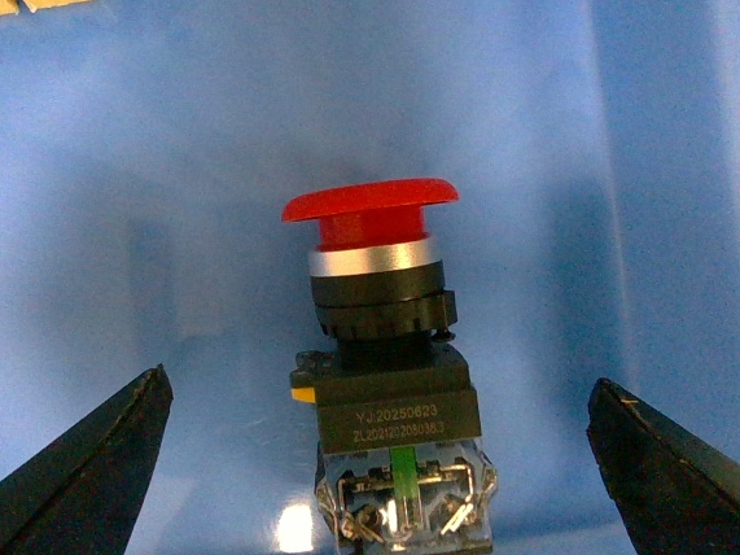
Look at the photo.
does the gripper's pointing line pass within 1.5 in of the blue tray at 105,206 No
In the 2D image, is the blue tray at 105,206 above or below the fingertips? Above
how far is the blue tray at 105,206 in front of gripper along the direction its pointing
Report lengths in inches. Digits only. 1.9
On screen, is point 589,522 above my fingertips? No
